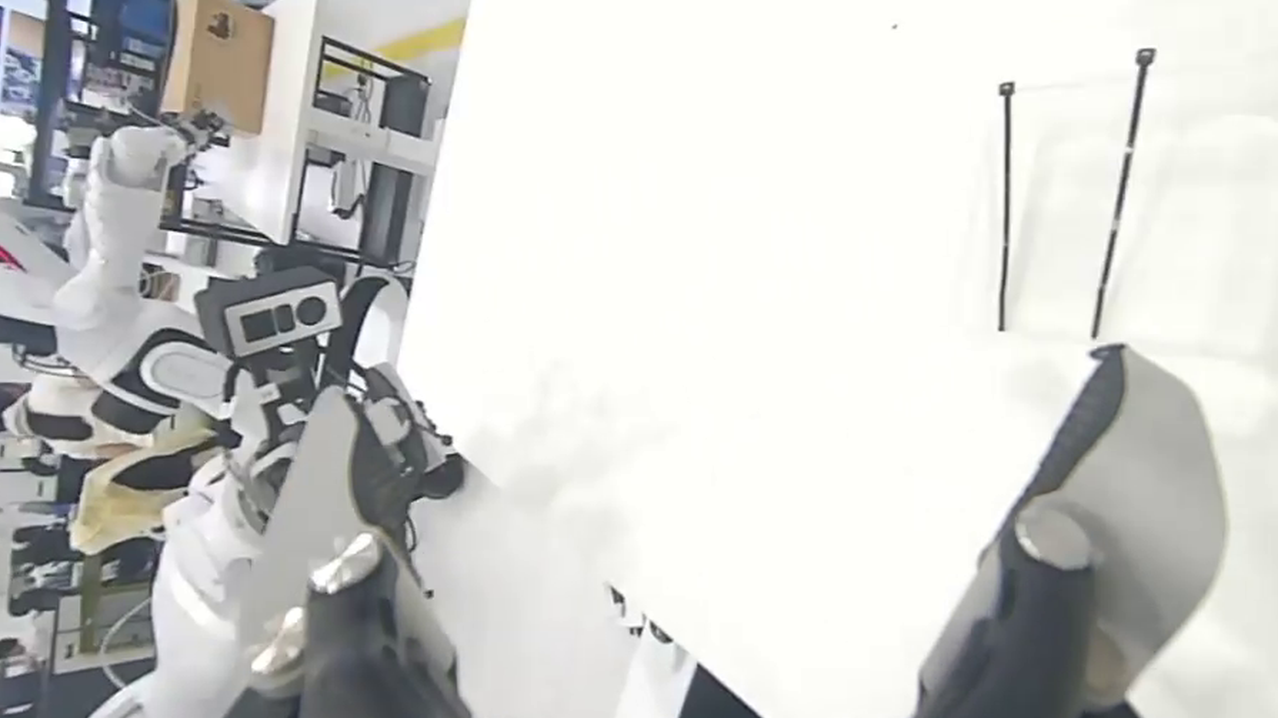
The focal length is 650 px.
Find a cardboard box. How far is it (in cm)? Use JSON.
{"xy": [223, 40], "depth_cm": 146.8}
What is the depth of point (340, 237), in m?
2.656
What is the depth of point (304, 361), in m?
0.379
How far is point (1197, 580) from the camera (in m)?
0.072
